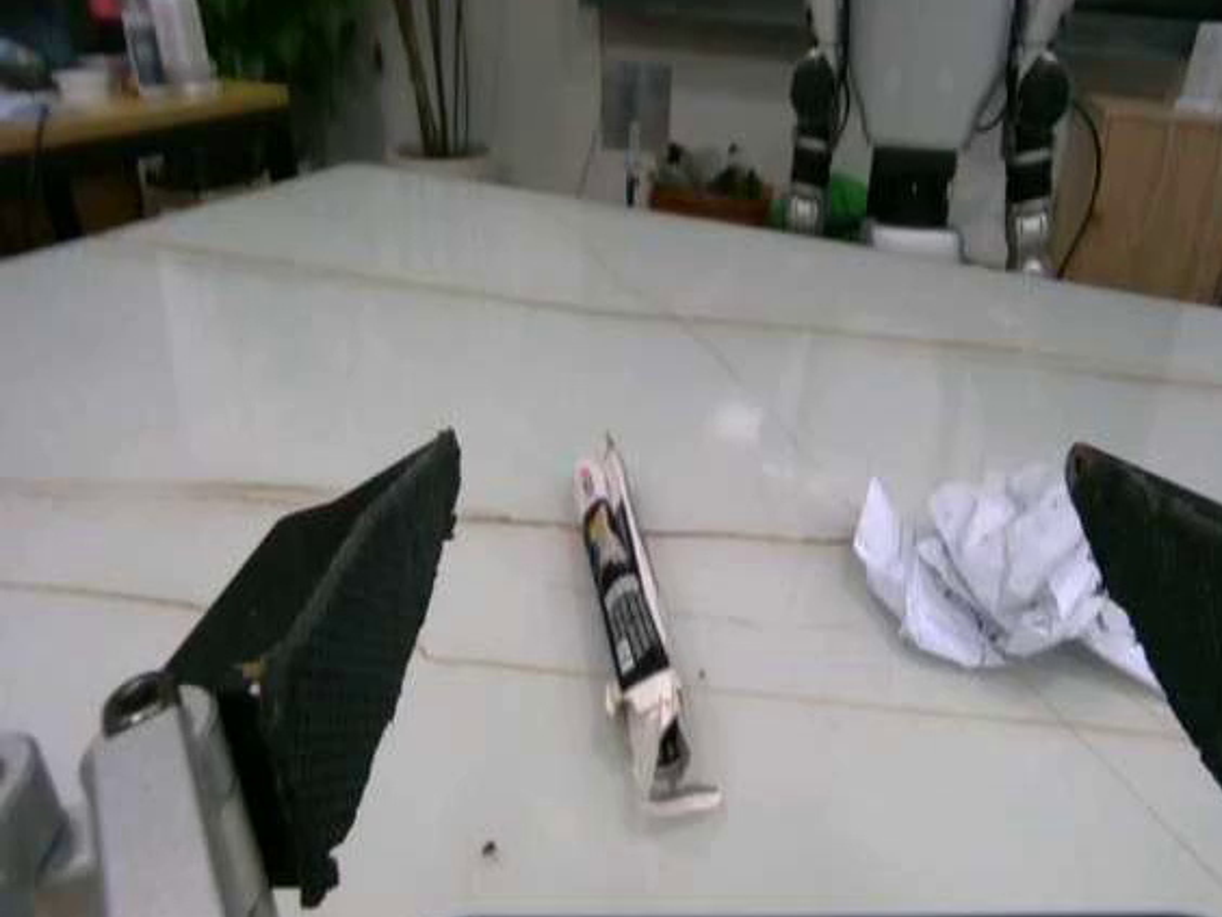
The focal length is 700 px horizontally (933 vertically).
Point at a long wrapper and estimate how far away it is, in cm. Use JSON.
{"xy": [633, 649], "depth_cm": 30.2}
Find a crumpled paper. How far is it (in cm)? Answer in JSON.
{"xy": [1002, 564], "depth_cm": 34.5}
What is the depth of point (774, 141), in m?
2.310
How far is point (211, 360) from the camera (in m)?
0.548
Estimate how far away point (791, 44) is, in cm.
219.1
